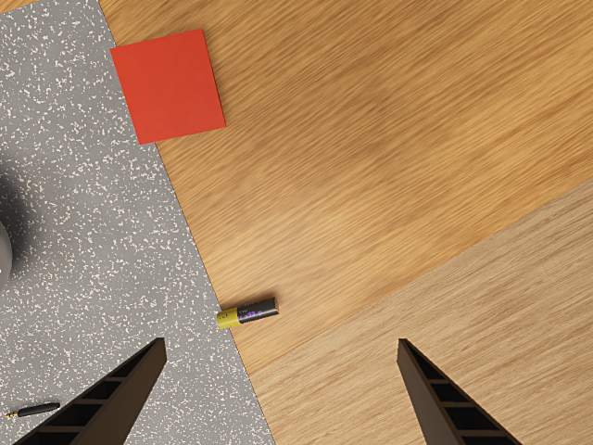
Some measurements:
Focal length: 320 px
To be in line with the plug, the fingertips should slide 9 inches to the left.
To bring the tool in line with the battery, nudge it left.
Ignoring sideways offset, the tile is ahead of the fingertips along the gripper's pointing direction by 5 inches.
